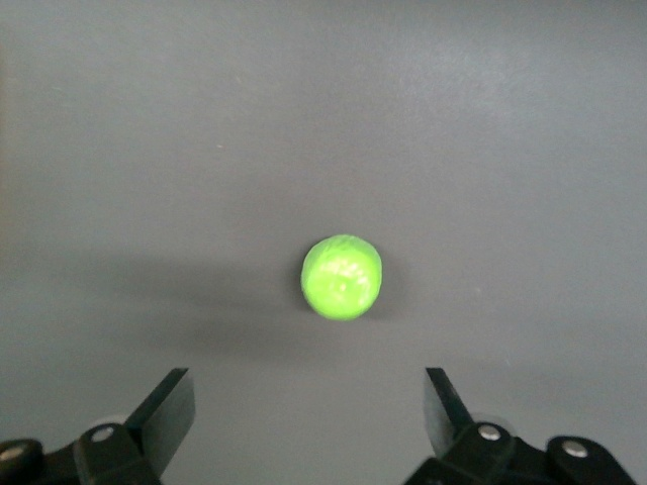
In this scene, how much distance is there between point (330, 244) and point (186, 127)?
17.6cm

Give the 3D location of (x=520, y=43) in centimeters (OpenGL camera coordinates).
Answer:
(17.5, 18.1, -34.9)

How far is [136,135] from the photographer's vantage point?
1.219ft

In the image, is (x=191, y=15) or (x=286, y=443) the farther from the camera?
(x=286, y=443)

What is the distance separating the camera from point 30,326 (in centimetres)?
40.8

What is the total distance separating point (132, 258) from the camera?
0.393 metres

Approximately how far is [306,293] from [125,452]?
0.247m

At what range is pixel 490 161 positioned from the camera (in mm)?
368

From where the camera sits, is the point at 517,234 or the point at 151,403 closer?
the point at 151,403

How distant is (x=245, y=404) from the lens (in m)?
0.419

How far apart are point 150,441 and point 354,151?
11.92 inches

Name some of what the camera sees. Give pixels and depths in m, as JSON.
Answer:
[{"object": "apple", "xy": [342, 276], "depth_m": 0.328}]

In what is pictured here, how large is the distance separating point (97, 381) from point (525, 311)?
1.493 feet

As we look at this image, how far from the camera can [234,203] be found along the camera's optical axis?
1.249ft

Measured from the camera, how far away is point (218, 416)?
0.422 meters

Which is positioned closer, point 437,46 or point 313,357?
point 437,46

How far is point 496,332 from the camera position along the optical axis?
39.8 cm

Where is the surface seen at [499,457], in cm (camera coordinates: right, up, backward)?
(4.2, -5.2, -9.5)
